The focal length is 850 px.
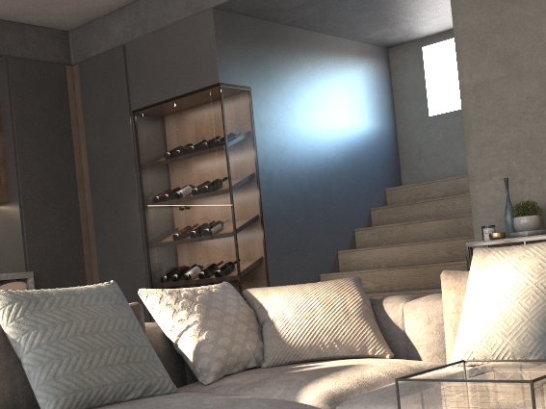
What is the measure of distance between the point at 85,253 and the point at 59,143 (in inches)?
38.2

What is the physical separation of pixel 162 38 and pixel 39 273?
2161 mm

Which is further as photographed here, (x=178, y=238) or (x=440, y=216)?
(x=440, y=216)

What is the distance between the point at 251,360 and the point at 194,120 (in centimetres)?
357

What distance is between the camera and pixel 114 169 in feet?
23.4

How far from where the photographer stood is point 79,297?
2.77 m

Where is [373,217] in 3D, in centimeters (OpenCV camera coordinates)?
(89, 13, 770)

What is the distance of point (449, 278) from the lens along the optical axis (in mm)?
3240

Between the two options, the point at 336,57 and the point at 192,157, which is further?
the point at 336,57

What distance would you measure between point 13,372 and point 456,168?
5842mm

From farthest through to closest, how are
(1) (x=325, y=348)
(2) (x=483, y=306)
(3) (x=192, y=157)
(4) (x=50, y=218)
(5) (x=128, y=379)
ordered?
1. (4) (x=50, y=218)
2. (3) (x=192, y=157)
3. (1) (x=325, y=348)
4. (2) (x=483, y=306)
5. (5) (x=128, y=379)

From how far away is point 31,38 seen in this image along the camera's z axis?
7.21 metres

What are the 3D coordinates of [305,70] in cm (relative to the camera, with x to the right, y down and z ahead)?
(26, -111, 723)

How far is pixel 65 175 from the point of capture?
7251mm

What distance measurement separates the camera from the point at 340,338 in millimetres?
3326

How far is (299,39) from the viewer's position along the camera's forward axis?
7207 millimetres

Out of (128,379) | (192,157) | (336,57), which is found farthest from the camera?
(336,57)

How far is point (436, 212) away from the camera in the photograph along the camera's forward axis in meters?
7.30

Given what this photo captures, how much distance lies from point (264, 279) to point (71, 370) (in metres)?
4.00

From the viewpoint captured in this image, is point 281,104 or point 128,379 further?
point 281,104

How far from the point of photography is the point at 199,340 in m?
3.16

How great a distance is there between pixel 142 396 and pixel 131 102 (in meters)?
4.63

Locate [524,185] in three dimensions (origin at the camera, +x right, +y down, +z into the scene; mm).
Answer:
(1614, -116, 5676)
